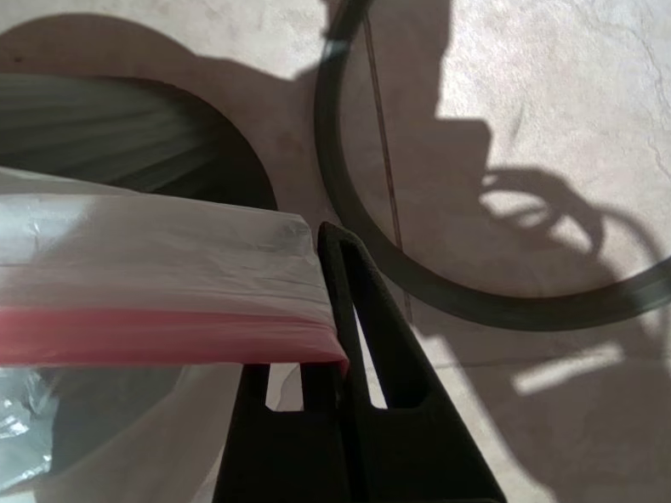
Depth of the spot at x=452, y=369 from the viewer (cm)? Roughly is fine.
37
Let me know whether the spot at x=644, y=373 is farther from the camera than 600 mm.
No.
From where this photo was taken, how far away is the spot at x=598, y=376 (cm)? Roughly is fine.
36
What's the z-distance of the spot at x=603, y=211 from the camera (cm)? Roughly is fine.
33
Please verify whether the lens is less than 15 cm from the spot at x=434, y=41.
No.
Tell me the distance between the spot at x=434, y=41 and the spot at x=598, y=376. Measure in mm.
228
